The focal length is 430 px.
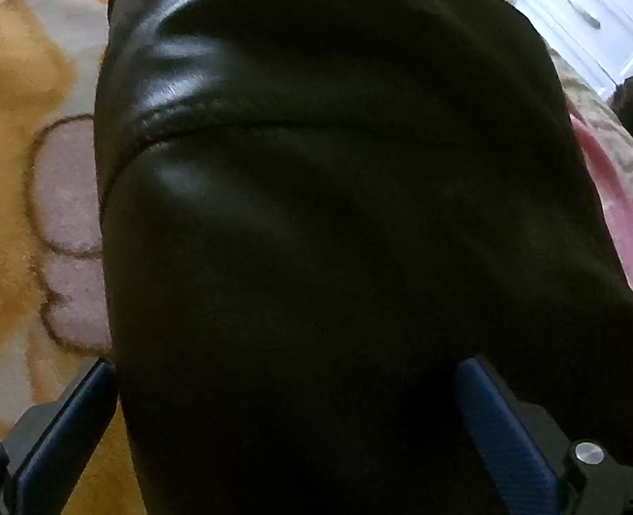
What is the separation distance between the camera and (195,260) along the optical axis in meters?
0.09

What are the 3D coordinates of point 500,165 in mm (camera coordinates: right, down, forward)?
(64, -31, 137)

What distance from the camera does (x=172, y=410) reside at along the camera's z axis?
3.43 inches

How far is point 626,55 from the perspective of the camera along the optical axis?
35.89 inches

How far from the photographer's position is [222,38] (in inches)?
4.63

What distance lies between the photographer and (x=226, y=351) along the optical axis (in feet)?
0.29

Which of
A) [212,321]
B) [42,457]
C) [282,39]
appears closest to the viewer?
[42,457]

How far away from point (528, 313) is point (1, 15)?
1.190ft

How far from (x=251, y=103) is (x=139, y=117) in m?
0.03

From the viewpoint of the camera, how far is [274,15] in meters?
0.12

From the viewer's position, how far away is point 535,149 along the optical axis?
14.5 cm

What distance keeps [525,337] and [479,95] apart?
0.273 ft

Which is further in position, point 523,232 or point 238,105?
point 523,232

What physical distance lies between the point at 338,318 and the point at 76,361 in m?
0.11

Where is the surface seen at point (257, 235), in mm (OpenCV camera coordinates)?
(-13, -5, 96)

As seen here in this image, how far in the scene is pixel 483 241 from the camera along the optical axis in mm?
121

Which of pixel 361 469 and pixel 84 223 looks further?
pixel 84 223

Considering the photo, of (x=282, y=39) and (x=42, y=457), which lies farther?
(x=282, y=39)

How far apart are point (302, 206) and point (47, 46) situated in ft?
0.78

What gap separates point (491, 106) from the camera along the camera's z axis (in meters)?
0.14

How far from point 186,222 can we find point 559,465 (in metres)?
0.09

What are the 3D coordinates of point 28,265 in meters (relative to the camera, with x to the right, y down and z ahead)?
(-0.119, 0.004, 0.151)

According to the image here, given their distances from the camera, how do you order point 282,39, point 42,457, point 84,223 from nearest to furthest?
point 42,457 < point 282,39 < point 84,223
